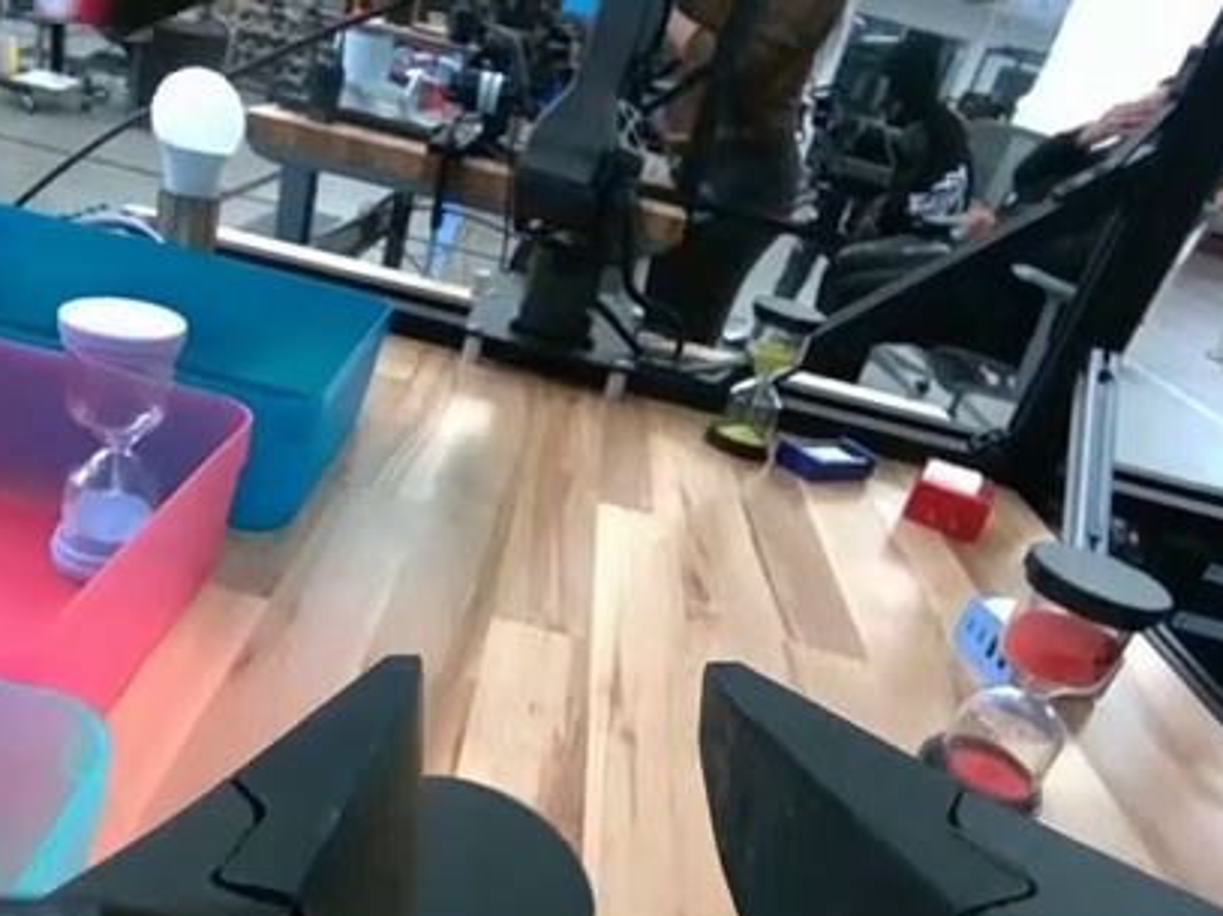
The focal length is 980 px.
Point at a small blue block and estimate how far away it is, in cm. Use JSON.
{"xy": [836, 461], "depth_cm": 66.9}
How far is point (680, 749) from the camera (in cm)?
36.0
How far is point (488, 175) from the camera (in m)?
1.763
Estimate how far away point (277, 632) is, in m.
0.365
